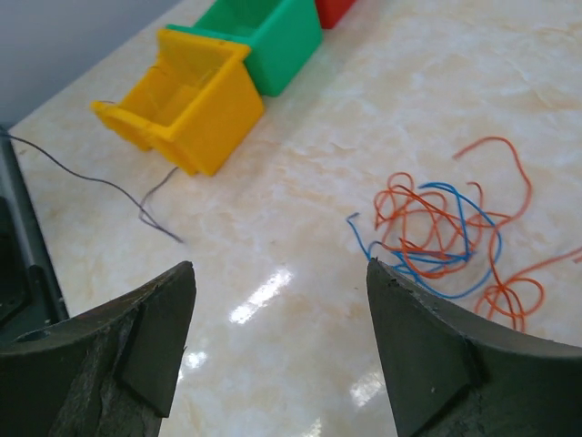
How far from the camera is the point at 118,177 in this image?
16.75 inches

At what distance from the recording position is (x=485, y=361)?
0.208 ft

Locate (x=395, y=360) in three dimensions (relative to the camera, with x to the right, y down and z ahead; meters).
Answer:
(0.033, 0.045, 0.114)

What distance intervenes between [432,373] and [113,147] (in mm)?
474

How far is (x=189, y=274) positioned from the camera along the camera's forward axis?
0.138m

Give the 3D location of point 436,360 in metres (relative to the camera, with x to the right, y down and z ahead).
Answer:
(0.034, 0.033, 0.083)

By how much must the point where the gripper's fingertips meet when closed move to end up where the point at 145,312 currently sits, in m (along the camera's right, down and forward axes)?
(-0.035, 0.004, -0.054)

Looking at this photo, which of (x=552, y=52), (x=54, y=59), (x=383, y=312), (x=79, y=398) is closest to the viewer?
(x=79, y=398)

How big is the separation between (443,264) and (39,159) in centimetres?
53.5

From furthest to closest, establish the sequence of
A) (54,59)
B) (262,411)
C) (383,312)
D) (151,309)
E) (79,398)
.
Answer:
(54,59), (262,411), (383,312), (151,309), (79,398)

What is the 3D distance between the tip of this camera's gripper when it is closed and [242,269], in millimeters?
171

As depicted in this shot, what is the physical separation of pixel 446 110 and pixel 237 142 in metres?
0.211

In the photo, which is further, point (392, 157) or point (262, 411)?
point (392, 157)

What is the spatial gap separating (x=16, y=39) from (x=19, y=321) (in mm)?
451

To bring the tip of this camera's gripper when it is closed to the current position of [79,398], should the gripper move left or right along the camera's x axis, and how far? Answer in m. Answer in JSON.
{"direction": "left", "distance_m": 0.035}

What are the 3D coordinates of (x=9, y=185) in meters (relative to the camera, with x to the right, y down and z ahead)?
(-0.382, -0.049, 0.478)

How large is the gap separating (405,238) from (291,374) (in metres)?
0.136

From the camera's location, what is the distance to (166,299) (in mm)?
111

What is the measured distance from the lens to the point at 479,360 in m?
0.065

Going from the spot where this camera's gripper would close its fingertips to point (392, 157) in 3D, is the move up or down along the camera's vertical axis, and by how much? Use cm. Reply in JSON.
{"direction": "up", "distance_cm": 7.9}

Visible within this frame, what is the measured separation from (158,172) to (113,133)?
0.124 metres

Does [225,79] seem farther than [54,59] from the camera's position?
No

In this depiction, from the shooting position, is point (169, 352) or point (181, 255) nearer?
point (169, 352)

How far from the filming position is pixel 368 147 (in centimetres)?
33.7

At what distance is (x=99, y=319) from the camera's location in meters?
0.086

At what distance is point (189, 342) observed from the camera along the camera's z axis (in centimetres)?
29.6

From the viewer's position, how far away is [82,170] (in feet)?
1.489
